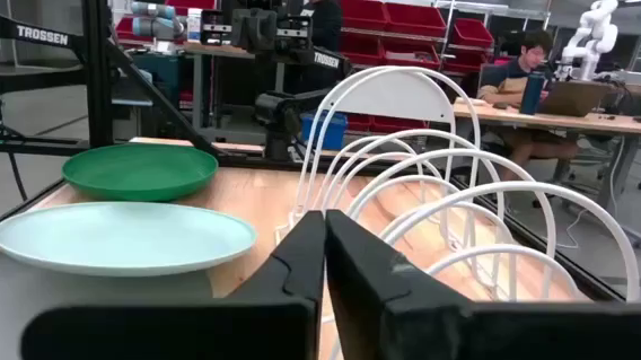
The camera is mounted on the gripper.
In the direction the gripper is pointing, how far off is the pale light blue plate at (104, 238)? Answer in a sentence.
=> The axial distance from the jaws to the pale light blue plate at (104, 238) is 28.4cm.
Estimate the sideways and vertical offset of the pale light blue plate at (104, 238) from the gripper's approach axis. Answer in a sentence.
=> In the gripper frame, pointing the fingers straight at the pale light blue plate at (104, 238) calls for a shift of 23.5cm to the left and 19.0cm down.
